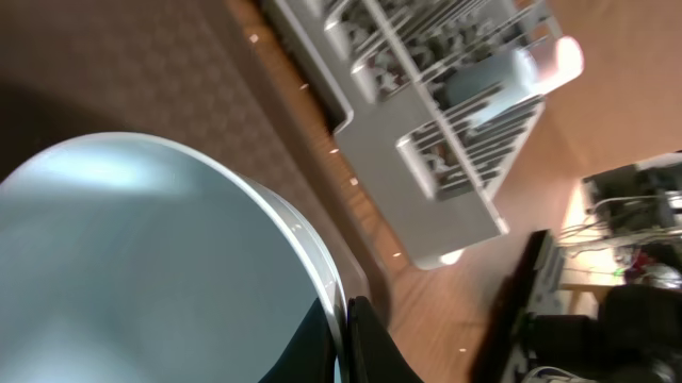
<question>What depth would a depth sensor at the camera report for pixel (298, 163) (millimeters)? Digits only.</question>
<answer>286</answer>
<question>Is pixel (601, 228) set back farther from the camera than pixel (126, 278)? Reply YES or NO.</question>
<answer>YES</answer>
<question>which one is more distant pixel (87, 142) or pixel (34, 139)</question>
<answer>pixel (34, 139)</answer>
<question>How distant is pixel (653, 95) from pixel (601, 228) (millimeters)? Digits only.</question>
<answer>2681</answer>
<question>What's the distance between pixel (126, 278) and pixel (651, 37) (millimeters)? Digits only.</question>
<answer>866</answer>
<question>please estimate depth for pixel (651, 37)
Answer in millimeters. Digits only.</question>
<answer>622</answer>
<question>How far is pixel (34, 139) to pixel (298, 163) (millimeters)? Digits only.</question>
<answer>165</answer>
